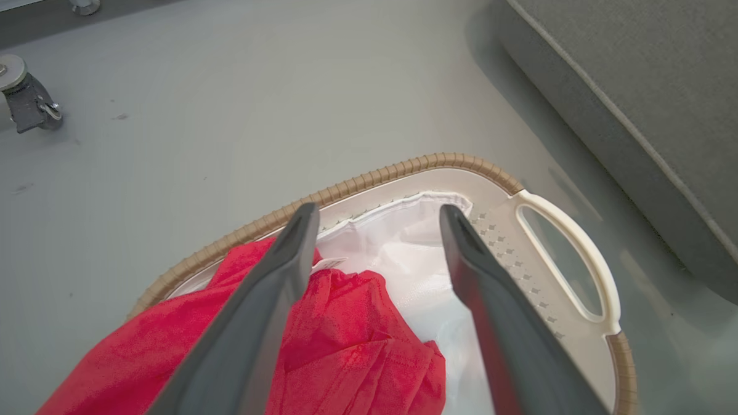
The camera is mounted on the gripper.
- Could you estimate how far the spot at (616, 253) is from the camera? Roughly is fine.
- ~39 cm
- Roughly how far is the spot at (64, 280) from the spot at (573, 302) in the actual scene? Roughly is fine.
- ~47 cm
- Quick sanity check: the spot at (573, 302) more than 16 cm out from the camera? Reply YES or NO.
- YES
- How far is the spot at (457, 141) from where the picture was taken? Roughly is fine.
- ~42 cm
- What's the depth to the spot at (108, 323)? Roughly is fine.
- ~29 cm
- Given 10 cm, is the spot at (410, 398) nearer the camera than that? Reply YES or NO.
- NO
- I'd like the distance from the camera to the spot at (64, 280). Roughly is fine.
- ~30 cm
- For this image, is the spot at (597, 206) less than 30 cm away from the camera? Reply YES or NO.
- NO
